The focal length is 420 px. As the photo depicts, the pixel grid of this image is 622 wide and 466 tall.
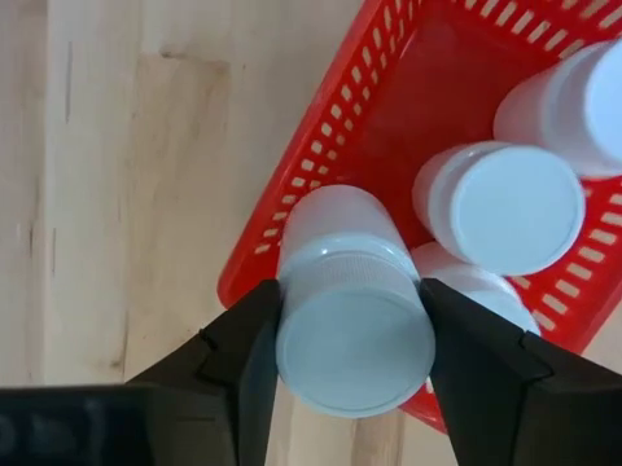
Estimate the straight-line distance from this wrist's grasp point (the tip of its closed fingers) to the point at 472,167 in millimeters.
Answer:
47

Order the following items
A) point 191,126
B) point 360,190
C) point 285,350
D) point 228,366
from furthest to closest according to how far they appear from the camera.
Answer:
point 191,126, point 360,190, point 285,350, point 228,366

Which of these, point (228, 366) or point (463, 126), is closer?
point (228, 366)

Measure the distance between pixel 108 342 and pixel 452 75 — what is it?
0.208 metres

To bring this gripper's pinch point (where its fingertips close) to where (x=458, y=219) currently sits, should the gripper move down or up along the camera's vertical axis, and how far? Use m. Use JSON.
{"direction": "up", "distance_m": 0.021}

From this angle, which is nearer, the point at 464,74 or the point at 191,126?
the point at 464,74

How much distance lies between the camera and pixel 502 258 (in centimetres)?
11.5

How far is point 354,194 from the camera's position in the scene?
141 mm

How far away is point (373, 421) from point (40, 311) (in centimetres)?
17.8

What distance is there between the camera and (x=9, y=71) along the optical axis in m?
0.203

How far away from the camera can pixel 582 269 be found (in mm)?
137

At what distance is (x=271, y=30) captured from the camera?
18.5 centimetres

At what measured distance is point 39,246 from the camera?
0.703ft

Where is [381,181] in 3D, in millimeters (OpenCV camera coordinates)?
(31, -23, 185)

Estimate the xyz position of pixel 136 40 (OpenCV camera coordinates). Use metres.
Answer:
(-0.080, -0.088, 0.193)

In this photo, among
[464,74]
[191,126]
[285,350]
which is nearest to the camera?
[285,350]

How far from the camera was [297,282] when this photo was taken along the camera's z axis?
9.6 cm

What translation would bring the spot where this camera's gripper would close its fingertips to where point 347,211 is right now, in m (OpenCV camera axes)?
(-0.002, -0.024, 0.014)

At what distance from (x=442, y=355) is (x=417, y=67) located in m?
0.131

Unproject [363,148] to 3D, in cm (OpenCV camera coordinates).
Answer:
(2.3, -3.7, 18.4)

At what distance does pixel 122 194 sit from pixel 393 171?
0.129m

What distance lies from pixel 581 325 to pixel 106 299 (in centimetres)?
20.6

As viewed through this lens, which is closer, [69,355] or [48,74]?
[48,74]

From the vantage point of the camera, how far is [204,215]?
0.201 m

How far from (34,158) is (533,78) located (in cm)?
22.5

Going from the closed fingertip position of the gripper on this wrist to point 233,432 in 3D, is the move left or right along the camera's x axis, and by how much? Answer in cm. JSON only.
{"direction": "left", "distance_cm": 2.4}

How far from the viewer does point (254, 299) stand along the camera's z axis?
91 mm
